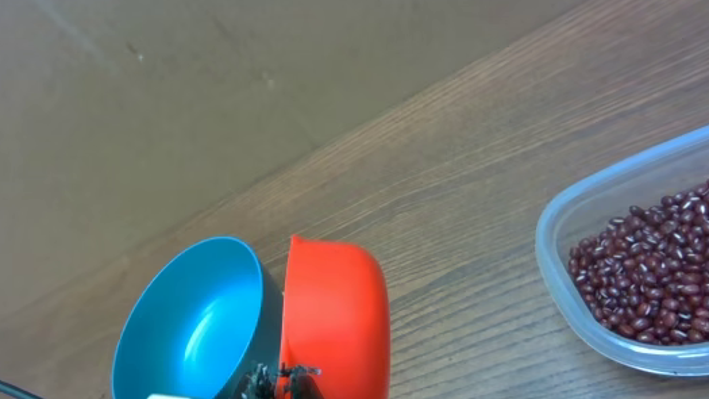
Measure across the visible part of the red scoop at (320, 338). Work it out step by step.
Physical size ≈ 2.7 cm
Edges: (282, 338), (389, 338)
Apparent size = 389 - 282 = 107 px
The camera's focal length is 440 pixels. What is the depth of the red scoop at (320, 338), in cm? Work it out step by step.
Distance = focal length × physical size / apparent size = 440 × 2.7 / 107 = 11.1 cm
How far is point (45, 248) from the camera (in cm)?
72.0
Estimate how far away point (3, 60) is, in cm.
48.1
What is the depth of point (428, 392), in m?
0.31
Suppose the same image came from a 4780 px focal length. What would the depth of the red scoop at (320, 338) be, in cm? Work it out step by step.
Distance = focal length × physical size / apparent size = 4780 × 2.7 / 107 = 120.6 cm
